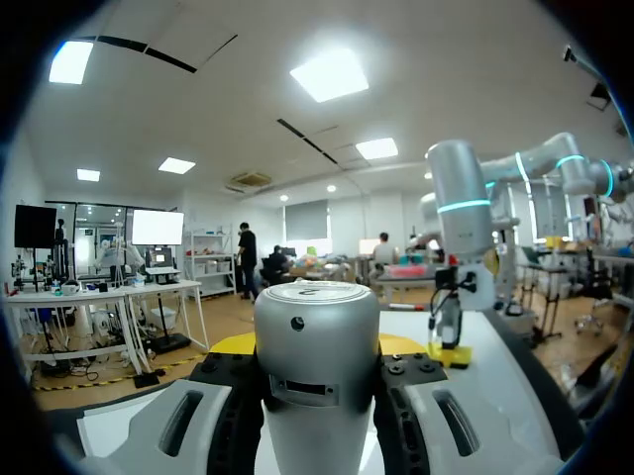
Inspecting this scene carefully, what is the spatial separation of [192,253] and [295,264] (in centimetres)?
273.4

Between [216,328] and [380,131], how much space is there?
362.1 cm

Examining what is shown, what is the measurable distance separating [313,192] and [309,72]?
3849 millimetres

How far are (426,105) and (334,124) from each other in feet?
4.083

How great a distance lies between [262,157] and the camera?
131.65 inches

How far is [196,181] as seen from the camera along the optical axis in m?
3.891

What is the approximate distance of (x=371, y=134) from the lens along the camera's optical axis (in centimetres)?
272.9

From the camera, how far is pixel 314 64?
131.9 centimetres

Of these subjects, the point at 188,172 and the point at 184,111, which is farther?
the point at 188,172

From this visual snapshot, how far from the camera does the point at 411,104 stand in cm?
192.9

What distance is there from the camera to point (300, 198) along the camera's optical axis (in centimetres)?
567.9

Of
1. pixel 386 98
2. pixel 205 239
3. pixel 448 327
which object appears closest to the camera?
pixel 448 327

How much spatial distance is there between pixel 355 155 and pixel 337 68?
215.4 cm

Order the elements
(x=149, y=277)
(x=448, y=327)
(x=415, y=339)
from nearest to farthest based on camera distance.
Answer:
(x=448, y=327) → (x=415, y=339) → (x=149, y=277)

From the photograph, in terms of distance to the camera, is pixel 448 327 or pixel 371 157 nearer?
pixel 448 327

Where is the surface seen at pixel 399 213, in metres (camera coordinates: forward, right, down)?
(5.065, 1.982, -0.805)

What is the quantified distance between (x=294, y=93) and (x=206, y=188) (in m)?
3.650

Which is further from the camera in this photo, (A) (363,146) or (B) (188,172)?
(B) (188,172)

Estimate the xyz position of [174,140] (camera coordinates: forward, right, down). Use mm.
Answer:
(2191, -2119, -1512)

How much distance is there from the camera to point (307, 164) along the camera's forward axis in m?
3.827

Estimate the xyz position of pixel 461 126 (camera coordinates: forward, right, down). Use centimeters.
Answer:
(215.8, 199.4, -170.4)

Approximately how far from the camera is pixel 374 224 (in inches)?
208.32

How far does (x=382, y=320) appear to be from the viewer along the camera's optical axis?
0.644 metres
